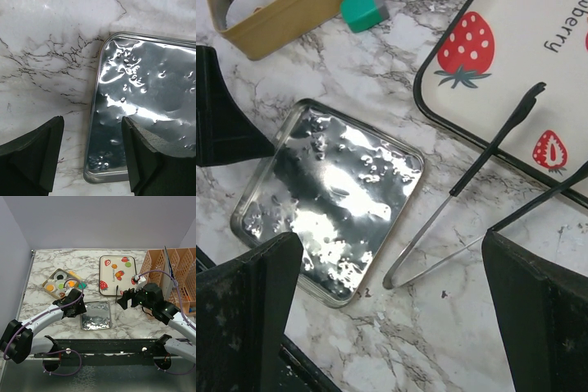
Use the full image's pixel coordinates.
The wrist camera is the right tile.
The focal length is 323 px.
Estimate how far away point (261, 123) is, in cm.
41.0
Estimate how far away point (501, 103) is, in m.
0.323
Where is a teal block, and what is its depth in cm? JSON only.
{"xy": [364, 10], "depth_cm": 37.1}
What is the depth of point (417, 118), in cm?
35.0
